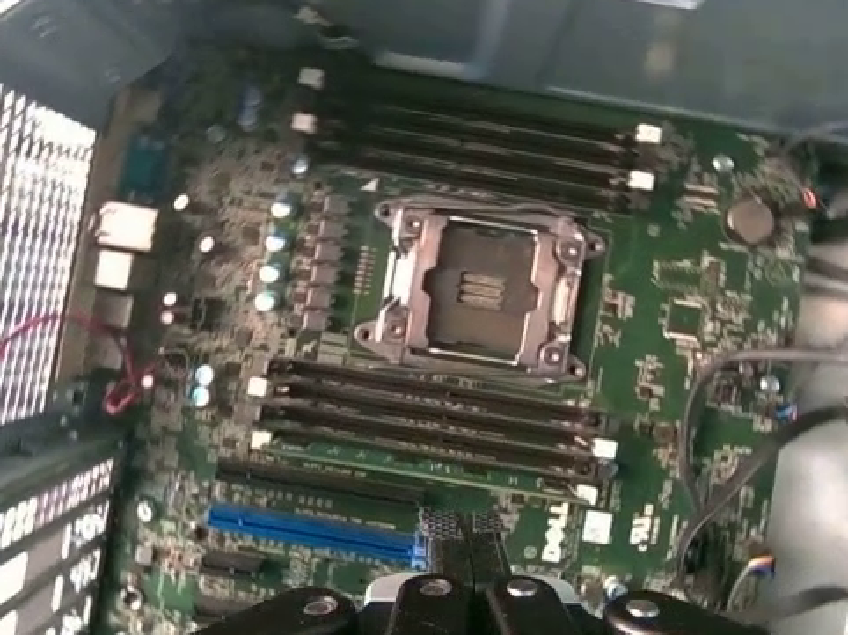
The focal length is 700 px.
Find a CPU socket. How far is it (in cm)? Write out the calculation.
Position in the image: (481, 287)
Edge pixels: (387, 274), (575, 302)
Size in pixels = √((575 − 387)² + (302 − 274)²) = 190 px
Real size ≈ 8.3 cm
Distance = focal length × real size / size in pixels = 700 × 8.3 / 190 = 30.6 cm
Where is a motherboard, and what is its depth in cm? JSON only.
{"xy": [435, 296], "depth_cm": 30.6}
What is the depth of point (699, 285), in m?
0.310
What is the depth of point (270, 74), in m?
0.314
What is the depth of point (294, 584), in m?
0.303
